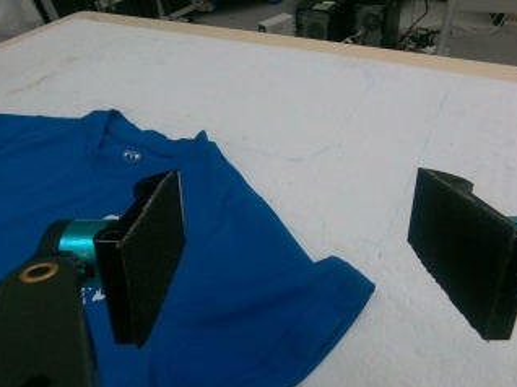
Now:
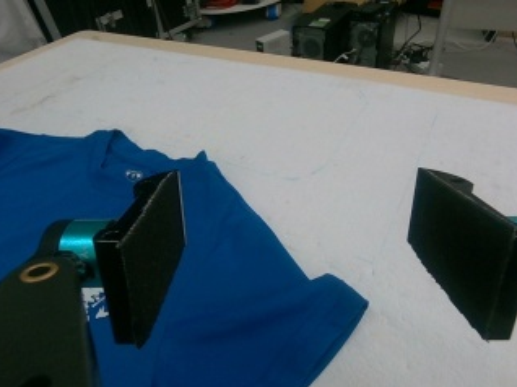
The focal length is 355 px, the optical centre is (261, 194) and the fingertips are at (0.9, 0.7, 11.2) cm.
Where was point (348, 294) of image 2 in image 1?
[353, 277]
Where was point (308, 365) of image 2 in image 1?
[311, 349]
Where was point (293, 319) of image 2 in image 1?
[296, 303]
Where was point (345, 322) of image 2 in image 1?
[351, 306]
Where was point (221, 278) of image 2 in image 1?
[223, 261]
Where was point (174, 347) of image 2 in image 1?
[175, 332]
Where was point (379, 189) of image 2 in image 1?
[386, 170]
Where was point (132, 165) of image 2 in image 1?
[130, 145]
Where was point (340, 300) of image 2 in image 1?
[346, 283]
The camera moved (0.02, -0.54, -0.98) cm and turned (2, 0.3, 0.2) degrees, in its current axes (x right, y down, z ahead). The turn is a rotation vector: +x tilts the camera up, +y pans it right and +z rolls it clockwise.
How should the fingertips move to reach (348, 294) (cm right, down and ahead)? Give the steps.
Same point in image 1: (353, 277)
Lens distortion: small
Corrected for the turn = (353, 277) rotated by (-2, -0.3, -0.2) degrees = (352, 290)
Shift in x = 352 - 348 = 4 px, too small to triangulate
Estimated depth ≈ 20.8 cm
Right of the camera = (x - centre x) * depth / focal length = (348 - 261) * 20.8 / 355 = 5.1 cm
Down from the camera = (y - centre y) * depth / focal length = (294 - 194) * 20.8 / 355 = 5.9 cm
Offset = (right, down, depth) - fingertips = (5.1, 5.9, 20.8) - (0.9, 0.7, 11.2) = (4.2, 5.2, 9.6) cm
Between the fingers? no
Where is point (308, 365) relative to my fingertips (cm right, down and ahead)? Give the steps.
Same point in image 1: (311, 349)
Lens distortion: small
Corrected for the turn = (311, 349) rotated by (-2, -0.3, -0.2) degrees = (310, 364)
Shift in x = 310 - 308 = 2 px, too small to triangulate
Estimated depth ≈ 18.9 cm
Right of the camera = (x - centre x) * depth / focal length = (308 - 261) * 18.9 / 355 = 2.5 cm
Down from the camera = (y - centre y) * depth / focal length = (365 - 194) * 18.9 / 355 = 9.1 cm
Offset = (right, down, depth) - fingertips = (2.5, 9.1, 18.9) - (0.9, 0.7, 11.2) = (1.6, 8.4, 7.7) cm
Between the fingers? no
